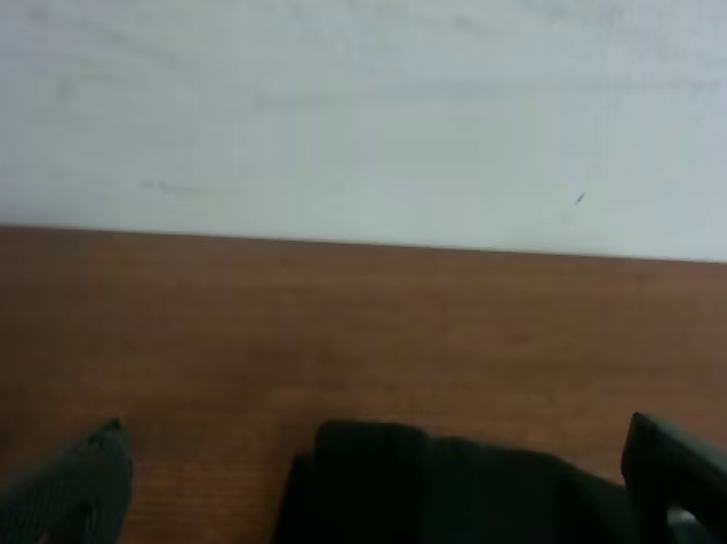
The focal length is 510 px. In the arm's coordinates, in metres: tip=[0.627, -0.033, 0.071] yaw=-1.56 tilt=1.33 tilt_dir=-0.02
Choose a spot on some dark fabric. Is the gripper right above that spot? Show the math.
Dark fabric: at (387, 486)
Spot straight below the gripper: below the picture
Error right in the picture ≈ 0.013 m
Error up in the picture ≈ 0.028 m
Picture right, in the arm's axes = (cos(yaw), sin(yaw)) = (cos(-1.56), sin(-1.56)) = (0.011, -1.000)
Picture up, in the arm's axes = (-sin(yaw), cos(yaw)) = (1.000, 0.011)
Move = error right · picture right + error up · picture up = 0.013 · (0.011, -1.000) + 0.028 · (1.000, 0.011) = (0.028, -0.013) m
Target = tip + move = (0.627, -0.033) + (0.028, -0.013) = (0.655, -0.046) m
Distance to move = √(0.028² + (-0.013)²) = 0.031 m
Lined up (within 0.02 m)? 0.031 ≥ 0.02, so no
